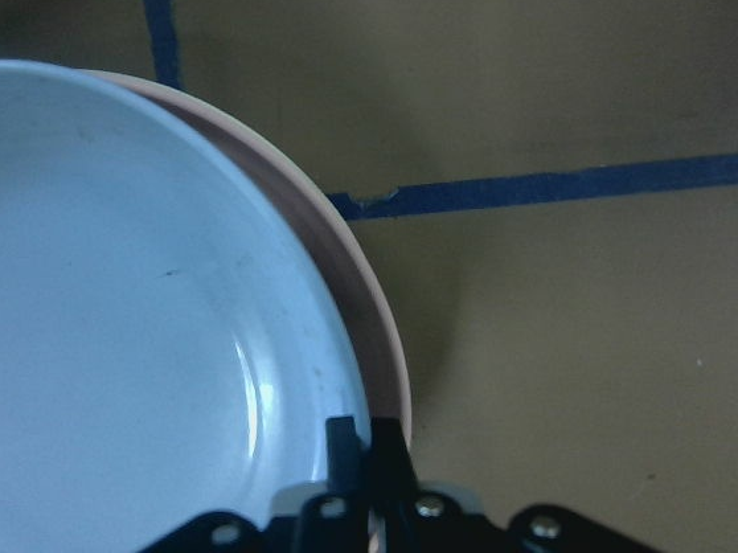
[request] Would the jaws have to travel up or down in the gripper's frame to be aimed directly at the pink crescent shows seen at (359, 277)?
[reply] Up
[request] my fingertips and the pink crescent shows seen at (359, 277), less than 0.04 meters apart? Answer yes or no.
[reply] No
